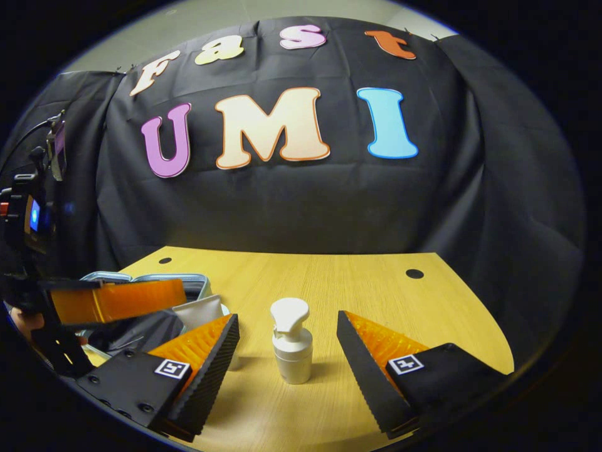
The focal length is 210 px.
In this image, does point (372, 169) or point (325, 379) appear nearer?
point (325, 379)

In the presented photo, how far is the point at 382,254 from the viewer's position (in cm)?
63.7

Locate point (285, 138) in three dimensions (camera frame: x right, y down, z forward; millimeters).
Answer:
(-46, -317, 583)

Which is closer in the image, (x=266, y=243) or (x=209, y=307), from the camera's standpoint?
(x=209, y=307)

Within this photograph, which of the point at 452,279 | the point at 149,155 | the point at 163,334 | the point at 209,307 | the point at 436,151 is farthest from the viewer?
the point at 149,155

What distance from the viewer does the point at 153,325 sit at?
0.292 meters

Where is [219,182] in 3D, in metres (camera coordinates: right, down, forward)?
(-0.277, -0.173, 0.636)

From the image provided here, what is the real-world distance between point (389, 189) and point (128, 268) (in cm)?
100.0

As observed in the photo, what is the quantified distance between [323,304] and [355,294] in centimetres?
8.6

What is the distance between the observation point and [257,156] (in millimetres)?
602

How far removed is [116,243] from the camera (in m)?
0.778

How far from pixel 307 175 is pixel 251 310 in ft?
1.495

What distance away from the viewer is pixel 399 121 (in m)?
0.518

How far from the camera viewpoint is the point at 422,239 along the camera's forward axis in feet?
2.002

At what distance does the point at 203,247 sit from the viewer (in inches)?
28.28

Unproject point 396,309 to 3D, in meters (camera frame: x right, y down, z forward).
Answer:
(0.211, 0.202, 0.368)

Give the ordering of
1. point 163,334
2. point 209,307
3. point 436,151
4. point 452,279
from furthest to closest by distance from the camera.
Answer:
point 436,151 → point 452,279 → point 163,334 → point 209,307

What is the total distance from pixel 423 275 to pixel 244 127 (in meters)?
0.768

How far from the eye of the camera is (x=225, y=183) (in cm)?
63.7

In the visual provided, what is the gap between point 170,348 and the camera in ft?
0.250

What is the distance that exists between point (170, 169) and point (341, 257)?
0.731 metres

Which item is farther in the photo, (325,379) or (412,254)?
(412,254)

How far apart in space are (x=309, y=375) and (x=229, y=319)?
0.634ft
